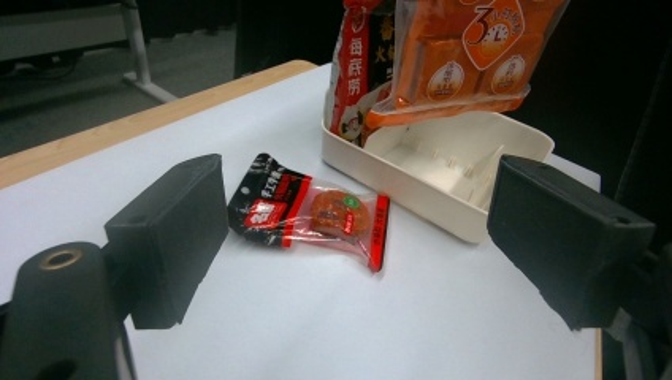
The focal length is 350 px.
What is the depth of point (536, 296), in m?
0.324
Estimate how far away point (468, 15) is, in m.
0.290
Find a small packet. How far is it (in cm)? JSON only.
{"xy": [287, 208], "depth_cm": 33.4}
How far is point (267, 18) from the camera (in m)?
1.471
